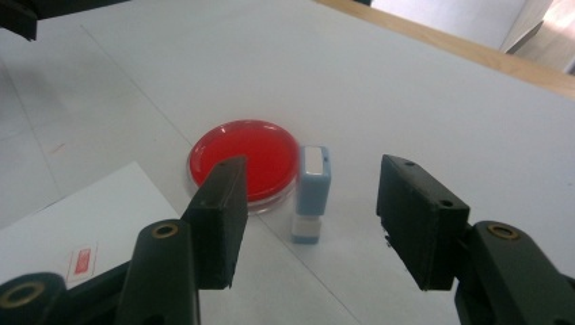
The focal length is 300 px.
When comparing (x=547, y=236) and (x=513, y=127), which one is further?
(x=513, y=127)

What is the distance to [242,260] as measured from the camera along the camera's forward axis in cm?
16.7

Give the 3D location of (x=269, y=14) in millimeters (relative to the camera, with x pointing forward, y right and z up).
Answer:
(414, -25, 209)

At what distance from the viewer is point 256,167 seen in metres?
0.20

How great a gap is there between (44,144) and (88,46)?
0.17 meters

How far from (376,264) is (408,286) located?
0.02 metres

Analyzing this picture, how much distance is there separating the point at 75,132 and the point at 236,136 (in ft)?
0.46

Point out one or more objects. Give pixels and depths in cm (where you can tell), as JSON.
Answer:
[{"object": "red ink dish", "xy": [246, 159]}, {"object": "small blue stamp", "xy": [312, 194], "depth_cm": 14.1}]

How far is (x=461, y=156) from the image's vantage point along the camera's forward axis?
0.22 meters

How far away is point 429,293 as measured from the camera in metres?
0.15

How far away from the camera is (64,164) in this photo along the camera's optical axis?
0.717ft

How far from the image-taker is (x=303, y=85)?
28.9cm

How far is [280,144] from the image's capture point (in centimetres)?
21.3

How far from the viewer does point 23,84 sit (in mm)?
291

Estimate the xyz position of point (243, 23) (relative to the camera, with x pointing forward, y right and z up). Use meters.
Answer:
(0.391, -0.058, 0.184)

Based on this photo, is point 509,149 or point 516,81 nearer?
point 509,149

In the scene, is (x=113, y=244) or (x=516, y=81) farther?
(x=516, y=81)

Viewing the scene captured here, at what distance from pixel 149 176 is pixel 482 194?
0.756ft
